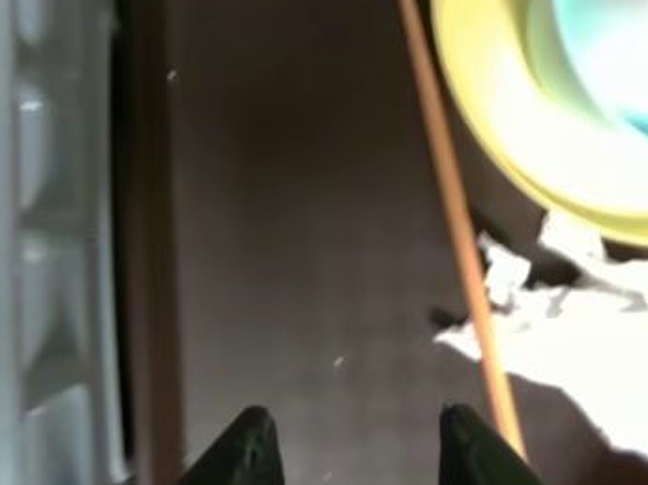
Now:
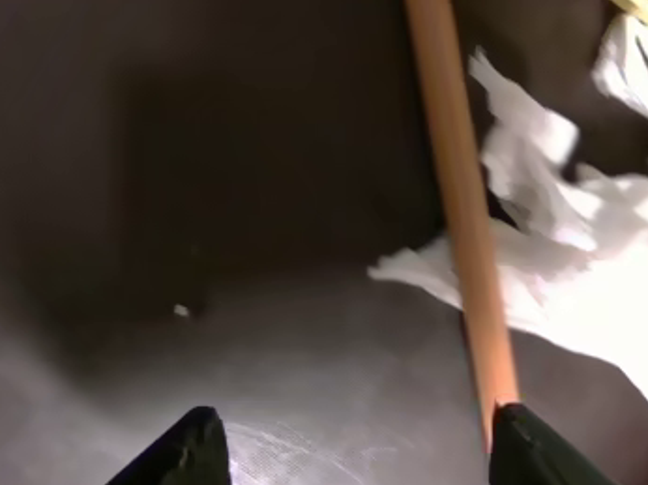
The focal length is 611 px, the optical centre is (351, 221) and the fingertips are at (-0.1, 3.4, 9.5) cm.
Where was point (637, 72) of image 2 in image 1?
[560, 238]
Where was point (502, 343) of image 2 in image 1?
[502, 380]
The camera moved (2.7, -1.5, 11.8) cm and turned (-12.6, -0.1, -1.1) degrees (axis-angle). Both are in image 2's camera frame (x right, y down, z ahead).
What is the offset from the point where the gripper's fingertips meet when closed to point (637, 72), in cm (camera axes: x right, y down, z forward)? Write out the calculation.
In image 1: (560, 238)
Lens distortion: small
Corrected for the turn = (560, 238) rotated by (12.6, 0.1, 1.1) degrees = (566, 106)
Parallax in x = 566 - 637 = -71 px
Pixels from centre = 566 - 351 = 215 px
Depth = (focal length · move right - pixels from centre · move ahead) / parallax = (611 · 2.7 - 215 · 11.8) / (-71) = (1649.7 - 2537) / (-71) = -887.3 / (-71) = 12.5 cm
Right of the camera = (x - centre x) · depth / focal length = (637 - 351) · 12.5 / 611 = 5.9 cm
Down from the camera = (y - centre y) · depth / focal length = (72 - 221) · 12.5 / 611 = -3.0 cm
From the fingertips = (right, down, depth) - fingertips = (5.9, -3.0, 12.5) - (-0.1, 3.4, 9.5) = (6.0, -6.4, 3.0) cm
Is that point where the fingertips would close? no
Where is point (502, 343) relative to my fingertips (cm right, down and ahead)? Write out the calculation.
In image 1: (502, 380)
Lens distortion: small
Corrected for the turn = (502, 380) rotated by (12.6, 0.1, 1.1) degrees = (497, 245)
Parallax in y = 245 - 343 = -98 px
Pixels from centre = 245 - 221 = 24 px
Depth = (focal length · move down - pixels from centre · move ahead) / parallax = (611 · (-1.5) - 24 · 11.8) / (-98) = (-916.5 - 283.2) / (-98) = -1199.7 / (-98) = 12.2 cm
Right of the camera = (x - centre x) · depth / focal length = (502 - 351) · 12.2 / 611 = 3.0 cm
Down from the camera = (y - centre y) · depth / focal length = (343 - 221) · 12.2 / 611 = 2.4 cm
From the fingertips = (right, down, depth) - fingertips = (3.0, 2.4, 12.2) - (-0.1, 3.4, 9.5) = (3.1, -1.0, 2.7) cm
Is that point where the fingertips would close? no
